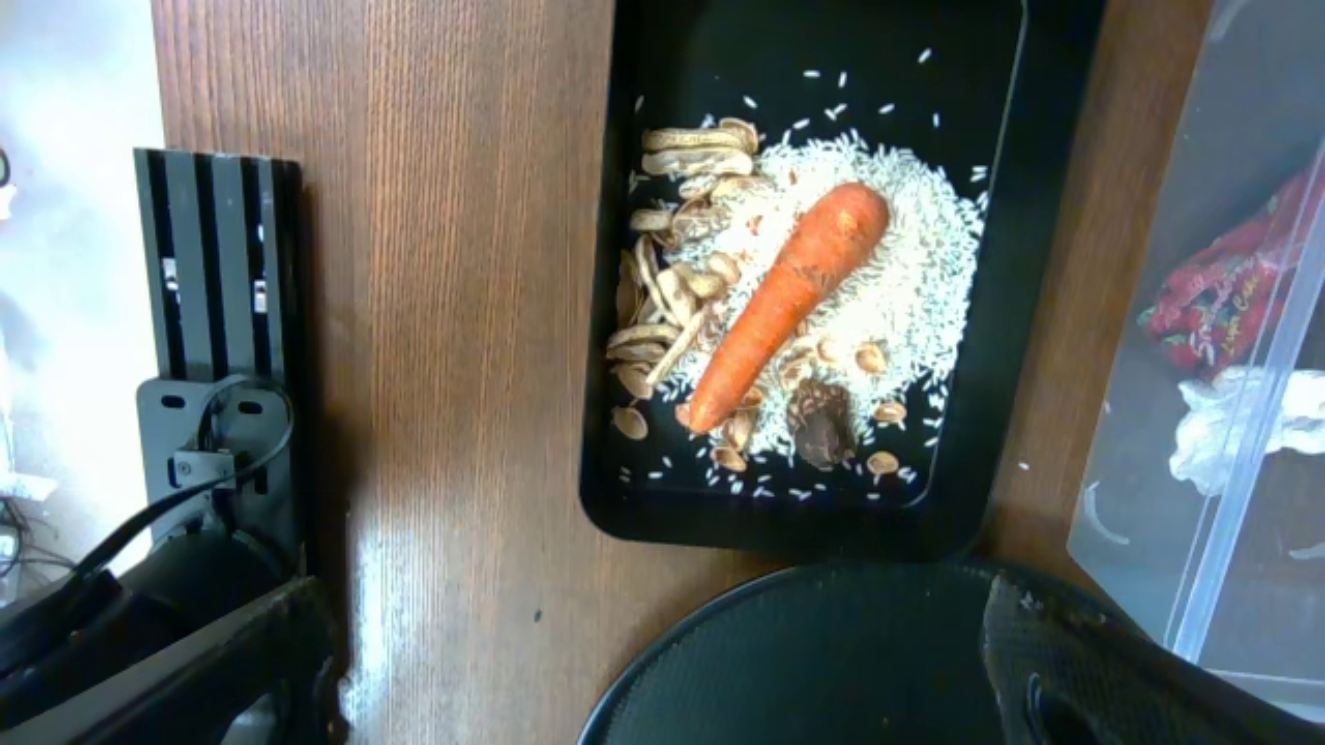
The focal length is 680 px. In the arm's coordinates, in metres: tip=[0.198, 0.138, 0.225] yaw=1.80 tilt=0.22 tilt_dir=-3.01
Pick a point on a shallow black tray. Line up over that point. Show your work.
Shallow black tray: pixel (620, 311)
Where the gripper would land: (654, 331)
Error right in the image ≈ -0.016 m
Error up in the image ≈ 0.010 m
Image right, in the arm's axes = (cos(yaw), sin(yaw)) = (cos(1.80), sin(1.80)) = (-0.227, 0.974)
Image up, in the arm's axes = (-sin(yaw), cos(yaw)) = (-0.974, -0.227)
Move = error right · image right + error up · image up = -0.016 · (-0.227, 0.974) + 0.010 · (-0.974, -0.227) = (-0.006, -0.018) m
Target = tip + move = (0.198, 0.138) + (-0.006, -0.018) = (0.192, 0.120) m
Length of the move = √((-0.006)² + (-0.018)²) = 0.019 m
Lined up before the move (within 0.02 m)? 0.019 < 0.02, so yes
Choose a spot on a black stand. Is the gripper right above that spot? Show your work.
Black stand: pixel (208, 354)
Where the gripper would land: (654, 331)
Error right in the image ≈ -0.205 m
Error up in the image ≈ -0.009 m
Image right, in the arm's axes = (cos(yaw), sin(yaw)) = (cos(1.80), sin(1.80)) = (-0.227, 0.974)
Image up, in the arm's axes = (-sin(yaw), cos(yaw)) = (-0.974, -0.227)
Move = error right · image right + error up · image up = -0.205 · (-0.227, 0.974) + (-0.009) · (-0.974, -0.227) = (0.055, -0.198) m
Target = tip + move = (0.198, 0.138) + (0.055, -0.198) = (0.253, -0.060) m
Length of the move = √(0.055² + (-0.198)²) = 0.205 m
Lined up (within 0.02 m)? 0.205 ≥ 0.02, so no
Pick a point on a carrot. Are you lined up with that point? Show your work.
Carrot: pixel (787, 301)
Where the gripper would land: (654, 331)
Error right in the image ≈ 0.059 m
Error up in the image ≈ 0.018 m
Image right, in the arm's axes = (cos(yaw), sin(yaw)) = (cos(1.80), sin(1.80)) = (-0.227, 0.974)
Image up, in the arm's axes = (-sin(yaw), cos(yaw)) = (-0.974, -0.227)
Move = error right · image right + error up · image up = 0.059 · (-0.227, 0.974) + 0.018 · (-0.974, -0.227) = (-0.031, 0.053) m
Target = tip + move = (0.198, 0.138) + (-0.031, 0.053) = (0.167, 0.191) m
Length of the move = √((-0.031)² + 0.053²) = 0.061 m
Lined up (within 0.02 m)? 0.061 ≥ 0.02, so no
